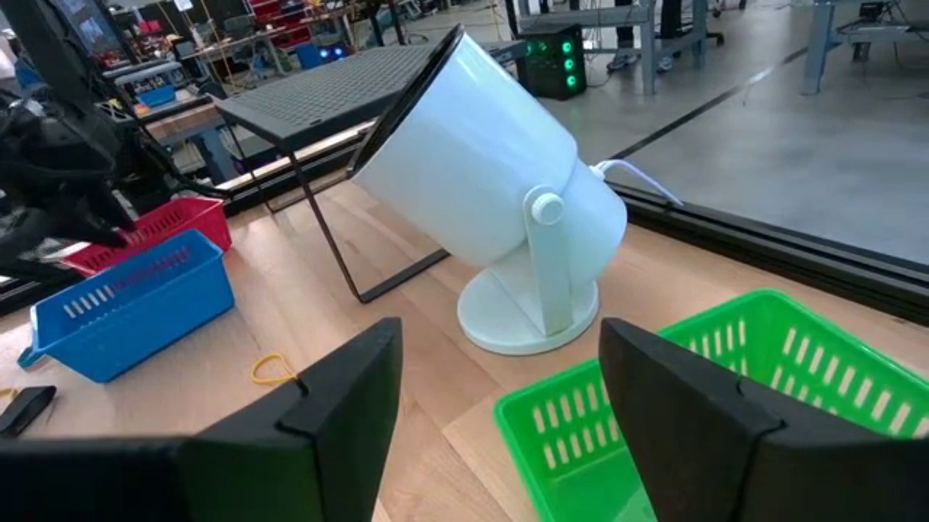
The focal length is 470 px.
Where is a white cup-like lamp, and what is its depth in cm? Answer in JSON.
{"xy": [466, 161], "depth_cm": 23.5}
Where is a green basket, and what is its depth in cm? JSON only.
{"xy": [759, 334], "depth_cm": 23.5}
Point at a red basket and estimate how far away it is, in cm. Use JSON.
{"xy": [166, 216], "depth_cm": 60.3}
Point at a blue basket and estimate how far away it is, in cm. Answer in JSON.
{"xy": [113, 319], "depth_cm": 38.1}
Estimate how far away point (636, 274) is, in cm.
35.4
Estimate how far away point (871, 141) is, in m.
1.907
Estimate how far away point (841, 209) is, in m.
1.594
